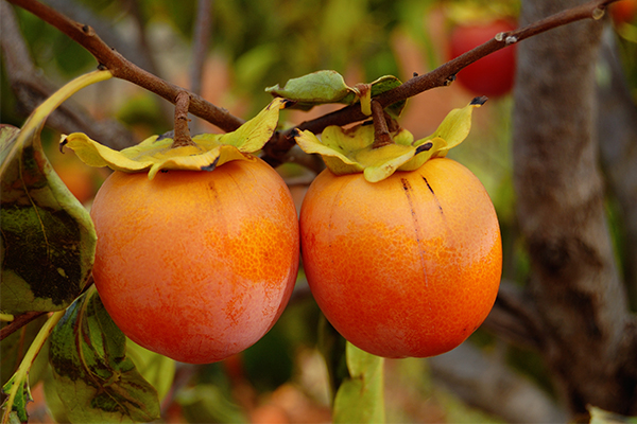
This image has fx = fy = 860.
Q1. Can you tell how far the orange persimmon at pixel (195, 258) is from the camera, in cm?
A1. Approximately 29.0 cm.

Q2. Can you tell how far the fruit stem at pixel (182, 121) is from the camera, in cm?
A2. Approximately 30.8 cm.

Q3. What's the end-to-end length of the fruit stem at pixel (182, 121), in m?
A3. About 0.020 m.

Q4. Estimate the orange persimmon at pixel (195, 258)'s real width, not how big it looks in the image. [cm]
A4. That'd be about 7.1 cm.

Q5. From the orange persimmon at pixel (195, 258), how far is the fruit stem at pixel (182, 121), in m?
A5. They're about 0.052 m apart.

